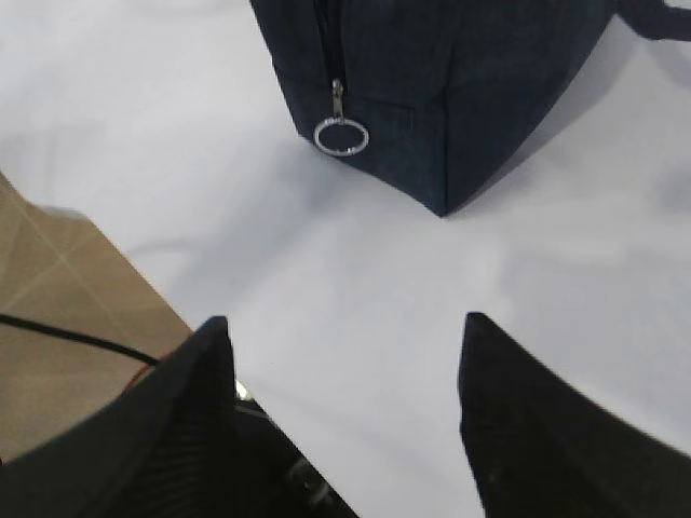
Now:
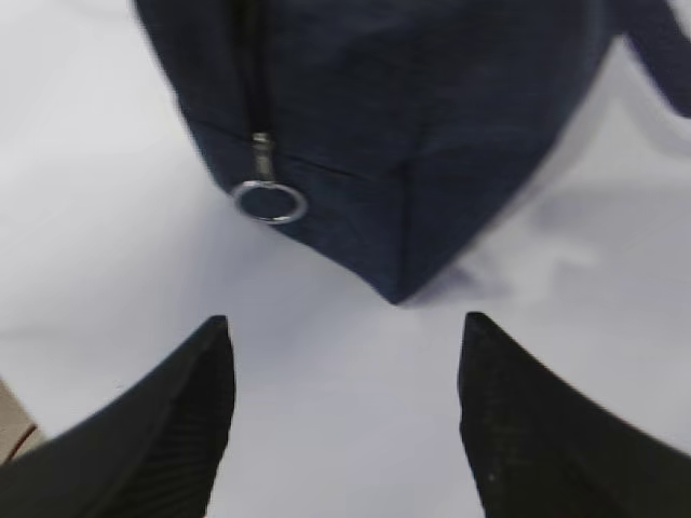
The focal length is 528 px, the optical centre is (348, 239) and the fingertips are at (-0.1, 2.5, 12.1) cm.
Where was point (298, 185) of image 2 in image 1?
[362, 120]
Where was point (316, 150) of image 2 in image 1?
[375, 89]
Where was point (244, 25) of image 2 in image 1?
out of view
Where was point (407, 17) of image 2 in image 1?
out of view
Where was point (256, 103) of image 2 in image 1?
[332, 55]
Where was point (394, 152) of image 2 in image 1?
[432, 85]
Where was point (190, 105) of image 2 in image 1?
[282, 65]
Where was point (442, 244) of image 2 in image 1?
[475, 163]
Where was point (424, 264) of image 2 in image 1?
[462, 180]
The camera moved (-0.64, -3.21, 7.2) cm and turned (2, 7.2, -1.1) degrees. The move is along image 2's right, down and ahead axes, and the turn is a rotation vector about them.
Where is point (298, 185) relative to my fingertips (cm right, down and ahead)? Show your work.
Match in image 1: (362, 120)
Lens distortion: small
Corrected for the turn = (362, 120) rotated by (-2, -7.2, 1.1) degrees = (298, 138)
Parallax in y = 138 - 185 = -47 px
Pixels from centre = 138 - 239 = -101 px
Depth = (focal length · move down - pixels from centre · move ahead) / parallax = (528 · (-3.21) - (-101) · 7.2) / (-47) = (-1694.88 - (-727.2)) / (-47) = -967.68 / (-47) = 20.6 cm
Right of the camera = (x - centre x) · depth / focal length = (298 - 348) · 20.6 / 528 = -2.0 cm
Down from the camera = (y - centre y) · depth / focal length = (185 - 239) · 20.6 / 528 = -2.1 cm
From the fingertips = (right, down, depth) - fingertips = (-2.0, -2.1, 20.6) - (-0.1, 2.5, 12.1) = (-1.9, -4.6, 8.5) cm
Between the fingers? no
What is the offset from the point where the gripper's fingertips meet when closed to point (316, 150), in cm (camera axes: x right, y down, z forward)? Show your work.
Match in image 1: (375, 89)
Lens distortion: small
Corrected for the turn = (375, 89) rotated by (-2, -7.2, 1.1) degrees = (311, 108)
Parallax in y = 108 - 150 = -42 px
Pixels from centre = 108 - 239 = -131 px
Depth = (focal length · move down - pixels from centre · move ahead) / parallax = (528 · (-3.21) - (-131) · 7.2) / (-42) = (-1694.88 - (-943.2)) / (-42) = -751.68 / (-42) = 17.9 cm
Right of the camera = (x - centre x) · depth / focal length = (316 - 348) · 17.9 / 528 = -1.1 cm
Down from the camera = (y - centre y) · depth / focal length = (150 - 239) · 17.9 / 528 = -3.0 cm
From the fingertips = (right, down, depth) - fingertips = (-1.1, -3.0, 17.9) - (-0.1, 2.5, 12.1) = (-1.0, -5.5, 5.8) cm
Between the fingers? no
